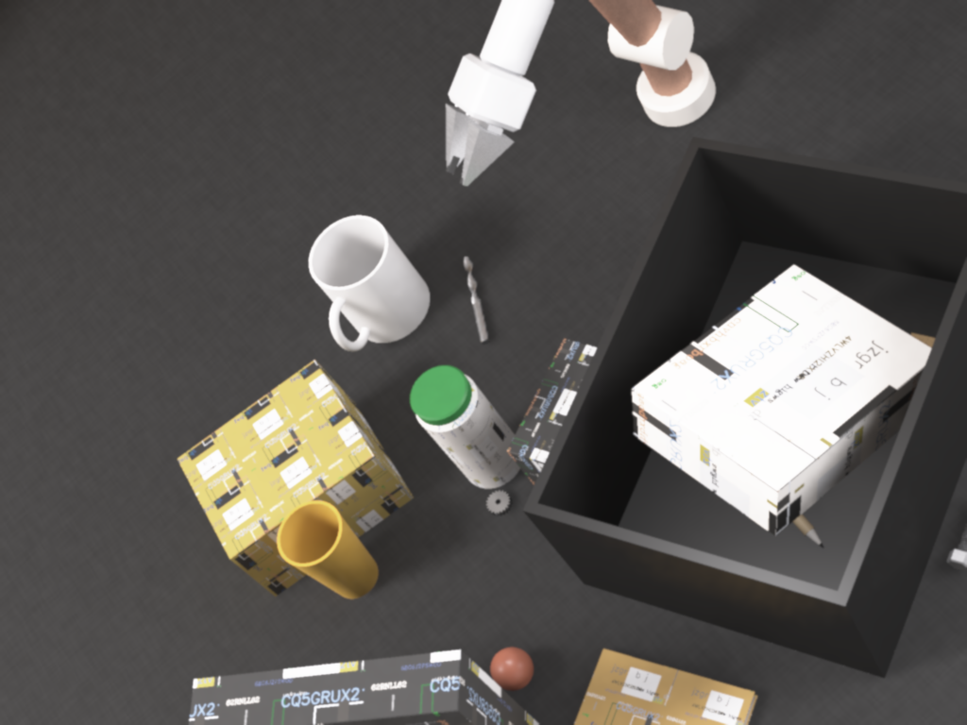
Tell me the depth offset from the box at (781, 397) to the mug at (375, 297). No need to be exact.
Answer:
0.3 m
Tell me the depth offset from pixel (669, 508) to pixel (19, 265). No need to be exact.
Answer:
0.5 m
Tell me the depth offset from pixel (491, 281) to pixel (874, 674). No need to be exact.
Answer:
-0.4 m
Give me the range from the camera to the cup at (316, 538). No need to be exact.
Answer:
1.8 m
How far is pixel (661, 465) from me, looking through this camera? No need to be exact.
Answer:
1.8 m
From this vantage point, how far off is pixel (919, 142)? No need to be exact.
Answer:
1.9 m
